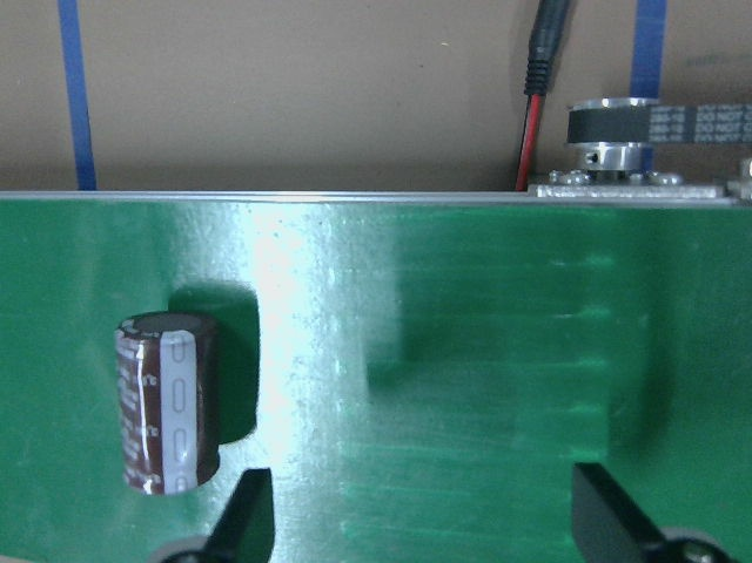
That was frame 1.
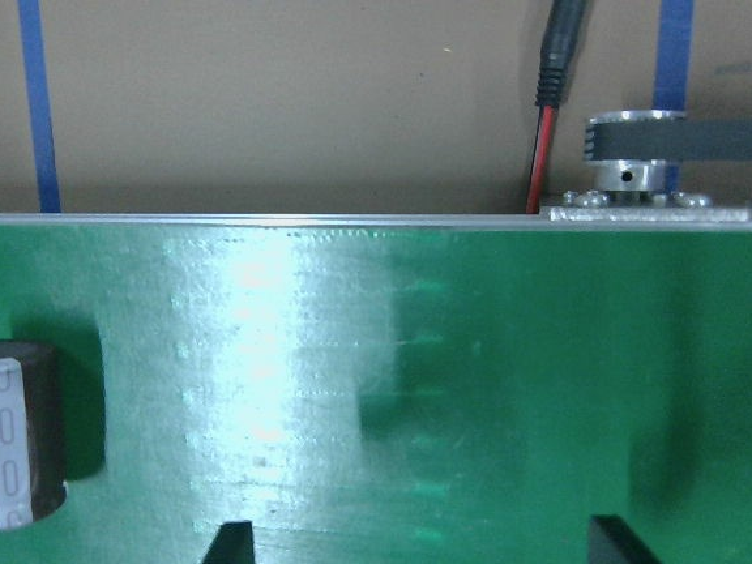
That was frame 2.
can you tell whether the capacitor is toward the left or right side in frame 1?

Left

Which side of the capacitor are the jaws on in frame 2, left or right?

Right

